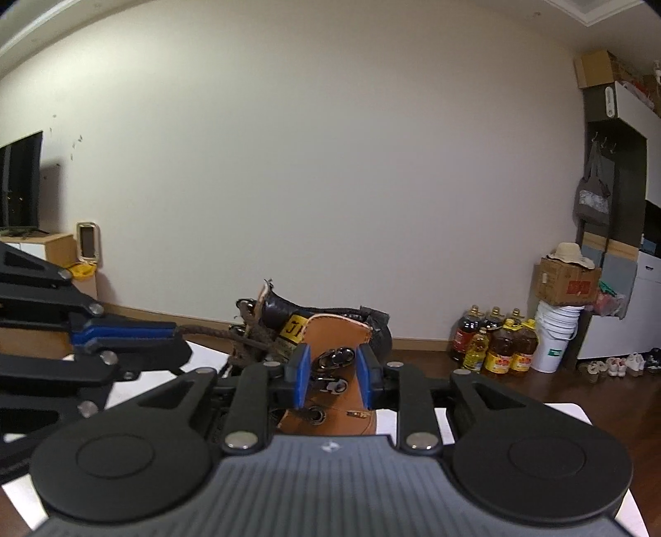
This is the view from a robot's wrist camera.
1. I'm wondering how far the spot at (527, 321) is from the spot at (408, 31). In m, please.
1.92m
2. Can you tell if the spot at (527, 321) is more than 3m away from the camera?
no
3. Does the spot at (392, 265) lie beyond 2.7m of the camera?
no
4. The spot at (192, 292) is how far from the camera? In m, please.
1.73m
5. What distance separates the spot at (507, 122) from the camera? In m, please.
1.51m
